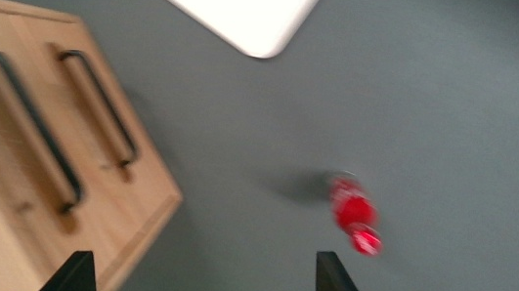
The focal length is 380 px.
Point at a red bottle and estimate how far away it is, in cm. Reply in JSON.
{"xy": [355, 213], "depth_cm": 47.6}
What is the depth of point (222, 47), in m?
0.582
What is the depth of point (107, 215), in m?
0.429
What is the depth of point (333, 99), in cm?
57.4
